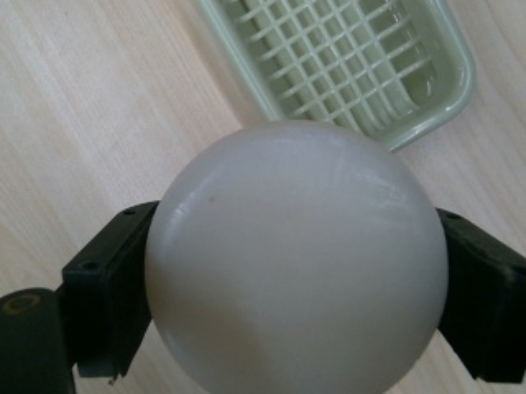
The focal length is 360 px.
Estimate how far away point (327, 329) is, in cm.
7.4
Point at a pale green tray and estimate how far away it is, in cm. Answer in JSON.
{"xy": [462, 77], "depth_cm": 14.8}
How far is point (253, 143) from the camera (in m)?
0.073
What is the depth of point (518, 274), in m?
0.064
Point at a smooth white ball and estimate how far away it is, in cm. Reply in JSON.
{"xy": [295, 247], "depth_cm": 7.1}
